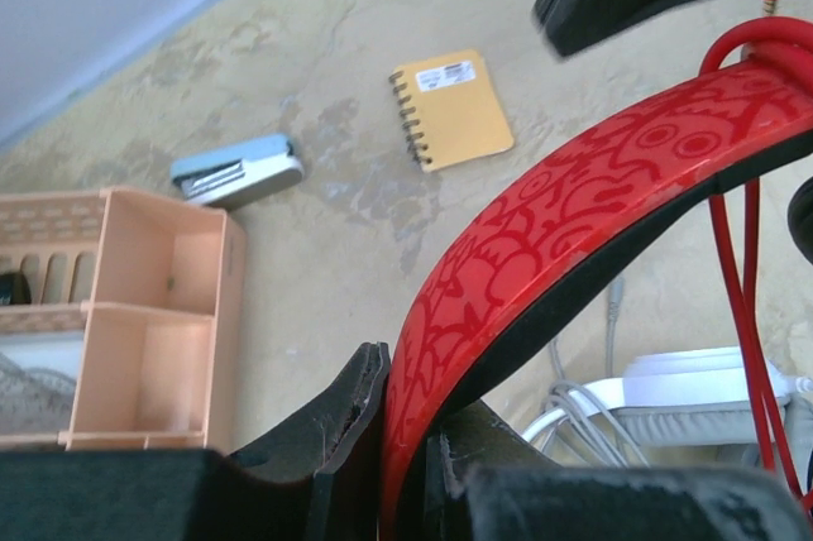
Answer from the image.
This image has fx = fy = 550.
> Check this for me: is the blue-and-white stapler wider than 67mm? True or false?
false
> Taking the yellow spiral notebook as reference, does the blue-and-white stapler lie to the right or left of it in the picture?
left
> Is the yellow spiral notebook over 49mm across? True or false?
true
